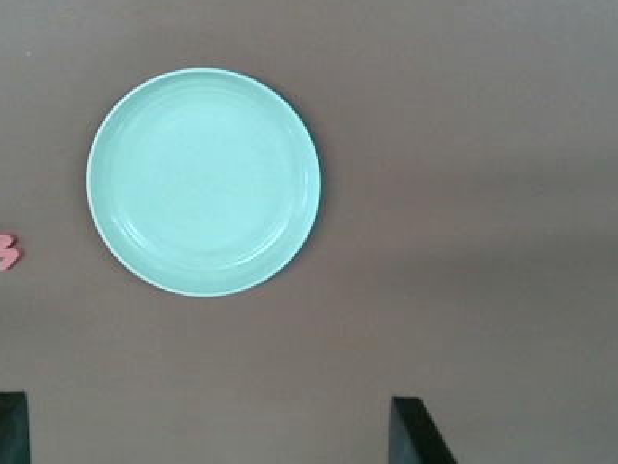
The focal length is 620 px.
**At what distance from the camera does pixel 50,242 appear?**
Its depth is about 0.545 meters.

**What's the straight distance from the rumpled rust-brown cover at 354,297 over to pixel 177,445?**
I don't see the rumpled rust-brown cover anywhere in the frame.

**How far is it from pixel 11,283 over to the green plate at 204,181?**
I'd say 0.206 meters.

